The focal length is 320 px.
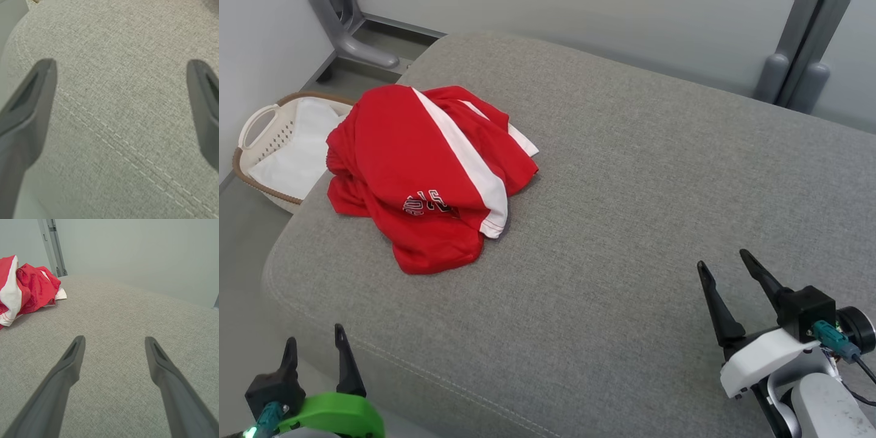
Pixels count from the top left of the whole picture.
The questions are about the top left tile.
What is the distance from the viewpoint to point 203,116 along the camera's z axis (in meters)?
0.085

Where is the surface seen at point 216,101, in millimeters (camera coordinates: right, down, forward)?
(28, -2, 85)

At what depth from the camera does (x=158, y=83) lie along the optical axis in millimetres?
211

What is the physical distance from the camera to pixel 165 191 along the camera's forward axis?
7.47 inches

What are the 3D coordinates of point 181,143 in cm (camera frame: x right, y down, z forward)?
(4.2, 1.9, 19.3)

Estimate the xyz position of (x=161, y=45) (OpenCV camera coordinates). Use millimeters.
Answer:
(37, -46, 225)

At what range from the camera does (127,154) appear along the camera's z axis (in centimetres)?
20.1

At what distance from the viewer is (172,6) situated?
0.242 metres

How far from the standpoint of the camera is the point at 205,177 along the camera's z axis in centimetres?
18.4

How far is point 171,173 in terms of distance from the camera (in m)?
0.189

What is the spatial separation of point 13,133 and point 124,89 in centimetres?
14.3

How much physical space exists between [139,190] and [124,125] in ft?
0.129

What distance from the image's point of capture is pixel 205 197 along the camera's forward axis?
181 mm

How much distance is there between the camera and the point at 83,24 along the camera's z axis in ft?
0.820
